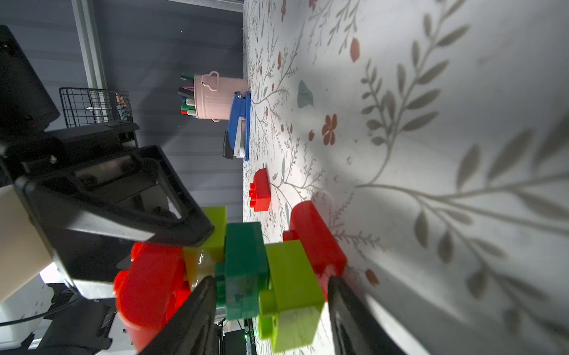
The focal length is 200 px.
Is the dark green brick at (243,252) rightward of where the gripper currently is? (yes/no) No.
